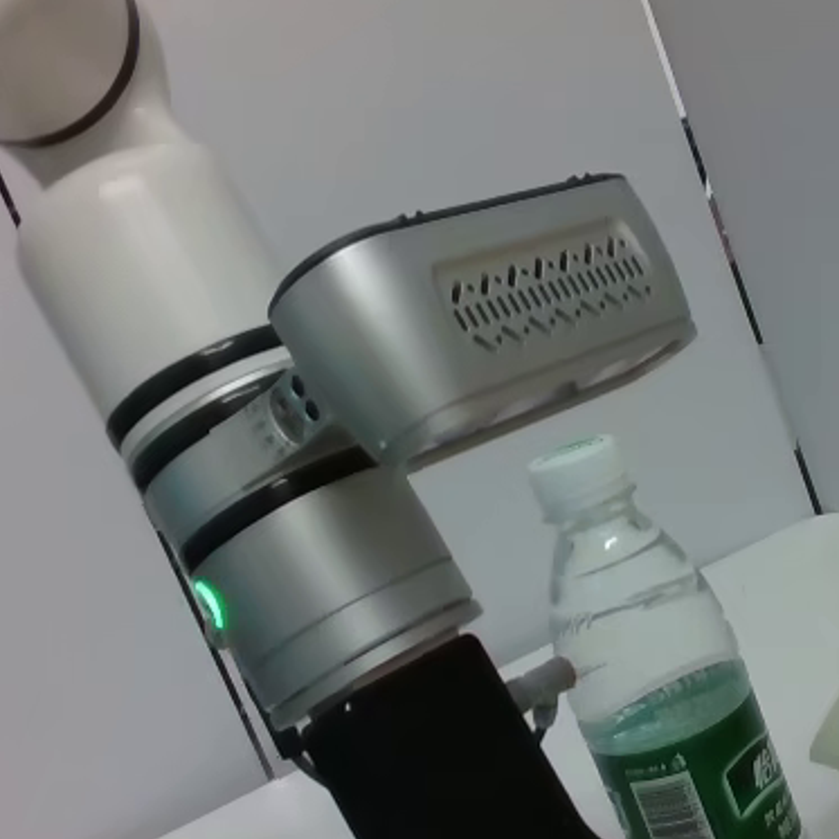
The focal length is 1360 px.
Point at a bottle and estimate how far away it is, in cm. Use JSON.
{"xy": [664, 705], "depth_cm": 44.0}
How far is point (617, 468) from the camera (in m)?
0.44
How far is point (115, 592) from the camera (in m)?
0.81
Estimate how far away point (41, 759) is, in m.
0.81
